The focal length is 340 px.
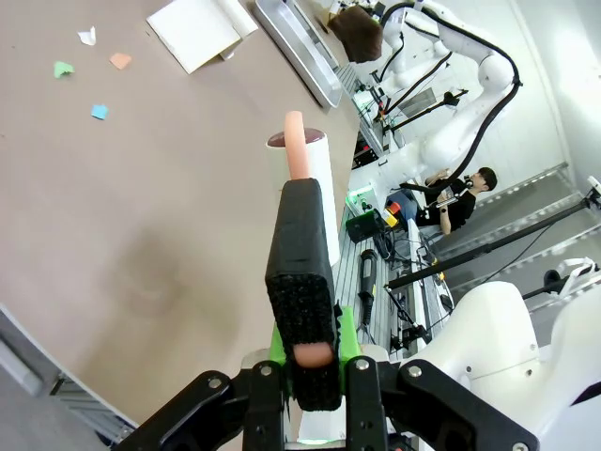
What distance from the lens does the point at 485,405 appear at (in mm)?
80

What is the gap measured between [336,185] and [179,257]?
456 millimetres

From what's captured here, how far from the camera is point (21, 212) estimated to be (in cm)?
16.8

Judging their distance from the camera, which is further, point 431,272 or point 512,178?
point 512,178

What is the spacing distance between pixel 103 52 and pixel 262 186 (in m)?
0.261

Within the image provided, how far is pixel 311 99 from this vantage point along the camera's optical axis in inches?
30.47

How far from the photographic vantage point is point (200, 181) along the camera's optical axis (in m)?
0.340

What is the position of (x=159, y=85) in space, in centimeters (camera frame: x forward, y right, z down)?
(33.0, -16.8, -17.8)

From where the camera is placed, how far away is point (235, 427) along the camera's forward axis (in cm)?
10.1

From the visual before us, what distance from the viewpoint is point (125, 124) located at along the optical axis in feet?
0.896

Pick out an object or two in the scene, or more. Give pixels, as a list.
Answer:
- roller (318, 160)

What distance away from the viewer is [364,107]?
2.171 meters

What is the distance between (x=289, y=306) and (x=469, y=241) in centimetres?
450.6

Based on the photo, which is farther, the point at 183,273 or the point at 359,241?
the point at 359,241

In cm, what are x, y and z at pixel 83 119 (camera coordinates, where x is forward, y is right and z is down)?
(23.2, -19.2, -10.5)

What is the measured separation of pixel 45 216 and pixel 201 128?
0.228 metres

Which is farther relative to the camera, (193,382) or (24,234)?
(24,234)

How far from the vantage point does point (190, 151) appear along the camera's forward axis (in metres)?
0.342
